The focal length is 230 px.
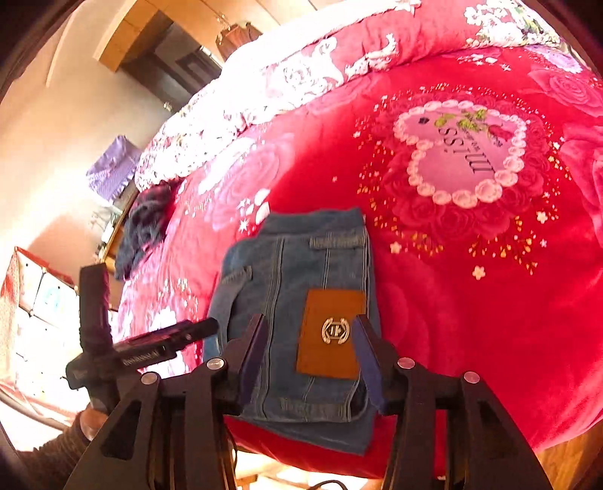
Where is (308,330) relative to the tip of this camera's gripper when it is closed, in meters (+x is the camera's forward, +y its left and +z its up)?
(0.068, 0.000, -0.025)

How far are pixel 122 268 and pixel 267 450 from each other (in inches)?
34.91

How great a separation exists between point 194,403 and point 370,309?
6.44 inches

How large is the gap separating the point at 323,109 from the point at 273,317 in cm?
48.3

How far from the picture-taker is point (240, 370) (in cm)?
7.7

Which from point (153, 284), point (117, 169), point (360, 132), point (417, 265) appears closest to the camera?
point (417, 265)

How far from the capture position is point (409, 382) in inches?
2.59

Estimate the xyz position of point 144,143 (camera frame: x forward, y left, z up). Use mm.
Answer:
(1905, 1846, 1314)

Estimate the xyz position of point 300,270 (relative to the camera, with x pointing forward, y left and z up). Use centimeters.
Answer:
(23.2, 0.7, -1.1)

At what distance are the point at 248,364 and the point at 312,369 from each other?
111 mm

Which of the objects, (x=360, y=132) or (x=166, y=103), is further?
(x=166, y=103)

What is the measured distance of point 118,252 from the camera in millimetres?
718

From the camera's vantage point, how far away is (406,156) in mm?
272

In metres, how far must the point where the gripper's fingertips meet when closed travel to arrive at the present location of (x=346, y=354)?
0.068

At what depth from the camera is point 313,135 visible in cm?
42.1

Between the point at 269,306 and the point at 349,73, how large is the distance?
581 millimetres

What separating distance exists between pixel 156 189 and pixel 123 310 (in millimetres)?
503

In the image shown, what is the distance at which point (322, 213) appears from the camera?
281mm

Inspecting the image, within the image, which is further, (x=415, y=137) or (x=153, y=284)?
(x=153, y=284)

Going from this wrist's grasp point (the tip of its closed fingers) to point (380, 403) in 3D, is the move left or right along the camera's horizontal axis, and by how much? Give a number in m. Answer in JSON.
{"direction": "right", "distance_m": 0.024}

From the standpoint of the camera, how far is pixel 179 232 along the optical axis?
594 millimetres

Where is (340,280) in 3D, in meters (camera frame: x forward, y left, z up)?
(0.213, -0.030, -0.019)

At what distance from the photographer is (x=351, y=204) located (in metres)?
0.287

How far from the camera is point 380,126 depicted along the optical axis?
329mm

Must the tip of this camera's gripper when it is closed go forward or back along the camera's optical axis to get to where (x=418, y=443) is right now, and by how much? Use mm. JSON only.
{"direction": "back", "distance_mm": 89}

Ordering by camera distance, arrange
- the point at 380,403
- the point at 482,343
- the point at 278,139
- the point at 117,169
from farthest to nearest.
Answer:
the point at 117,169
the point at 278,139
the point at 482,343
the point at 380,403

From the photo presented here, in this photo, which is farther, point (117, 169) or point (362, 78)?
point (117, 169)
